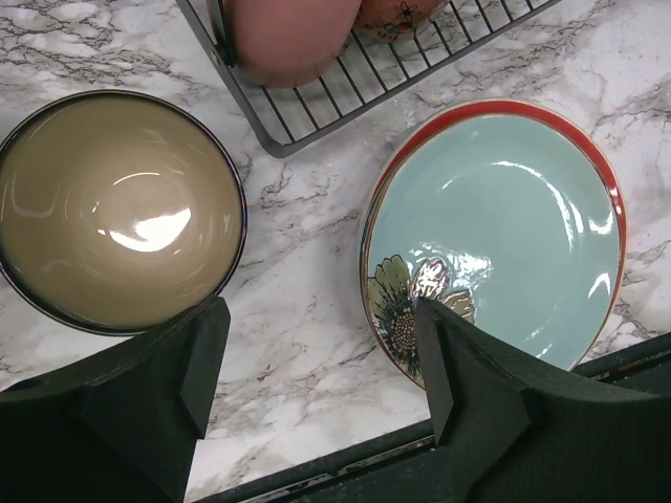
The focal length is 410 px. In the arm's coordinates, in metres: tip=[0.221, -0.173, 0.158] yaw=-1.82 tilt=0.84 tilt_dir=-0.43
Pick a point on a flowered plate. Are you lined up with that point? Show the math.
Flowered plate: pixel (495, 220)
Spot straight below the gripper: (287, 273)
Offset right in the image ≈ 0.143 m
Offset up in the image ≈ 0.037 m
Image right, in the arm's axes = (cos(yaw), sin(yaw)) = (cos(-1.82), sin(-1.82)) = (-0.247, -0.969)
Image up, in the arm's axes = (-sin(yaw), cos(yaw)) = (0.969, -0.247)
Move = offset right × image right + offset up × image up = 0.143 × (-0.247, -0.969) + 0.037 × (0.969, -0.247) = (0.001, -0.148) m
Goal = tip + move = (0.221, -0.173) + (0.001, -0.148) = (0.222, -0.321) m
Distance to move = √(0.001² + (-0.148)²) = 0.148 m
Lined up (within 0.02 m)? 0.148 ≥ 0.02, so no
